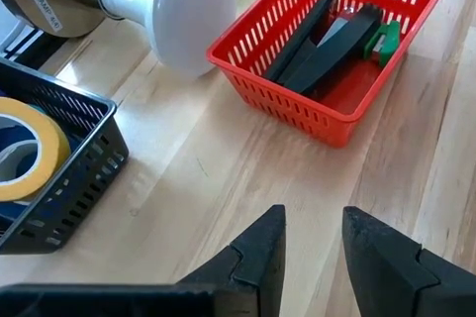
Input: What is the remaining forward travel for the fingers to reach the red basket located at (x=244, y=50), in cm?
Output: 16.8 cm
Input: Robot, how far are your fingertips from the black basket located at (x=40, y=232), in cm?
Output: 18.3 cm
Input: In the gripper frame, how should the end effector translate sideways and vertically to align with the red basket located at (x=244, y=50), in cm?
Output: 4.2 cm left / 5.8 cm up
